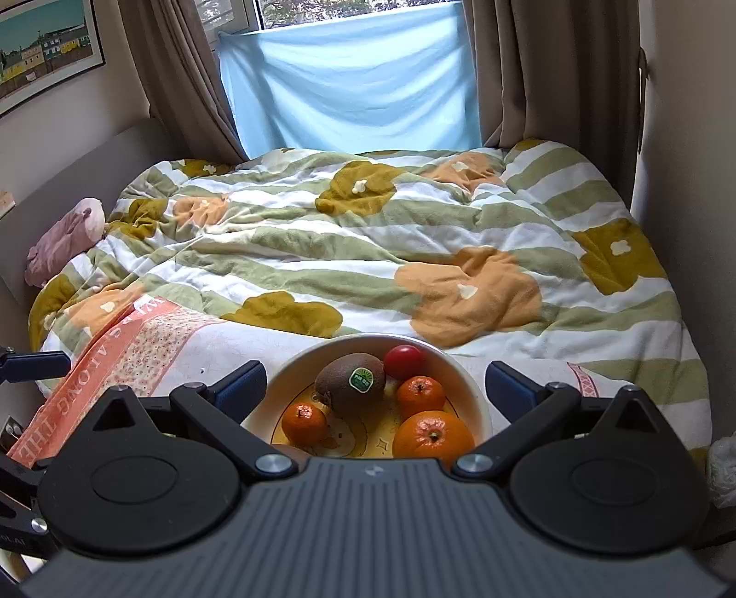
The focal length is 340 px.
distant one of the white bowl at (331, 345), the orange-bordered cloth at (115, 364): the orange-bordered cloth
the white bowl at (331, 345) to the crumpled quilt at (369, 240) straight line: 51.4 centimeters
farther object (the spot at (306, 286) | the spot at (638, 176)): the spot at (638, 176)
distance the orange-bordered cloth at (115, 364) to the spot at (143, 60): 160.0 centimeters
